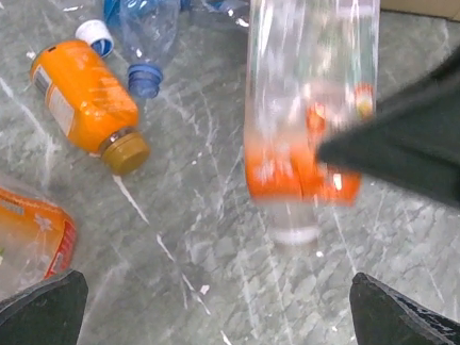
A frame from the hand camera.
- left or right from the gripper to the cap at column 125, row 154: Left.
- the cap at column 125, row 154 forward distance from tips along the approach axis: 20.8 cm.
